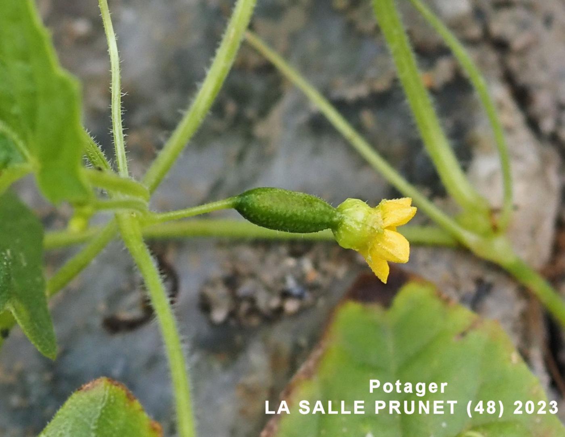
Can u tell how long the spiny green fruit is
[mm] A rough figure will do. 20mm
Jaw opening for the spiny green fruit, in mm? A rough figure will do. 7mm
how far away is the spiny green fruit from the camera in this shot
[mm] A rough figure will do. 164mm
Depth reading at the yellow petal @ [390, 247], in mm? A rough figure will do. 169mm
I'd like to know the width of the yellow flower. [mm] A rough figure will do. 14mm
